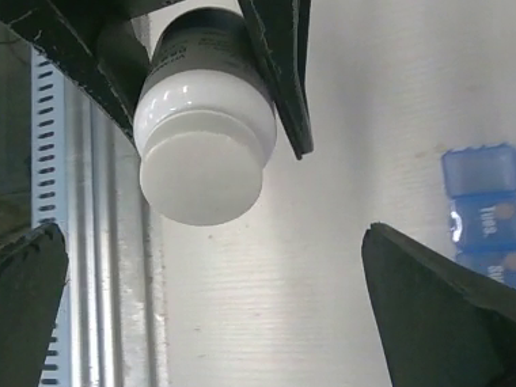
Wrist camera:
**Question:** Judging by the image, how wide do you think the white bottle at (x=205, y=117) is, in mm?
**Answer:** 47 mm.

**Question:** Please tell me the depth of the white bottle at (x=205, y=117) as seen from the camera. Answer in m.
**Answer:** 0.163 m.

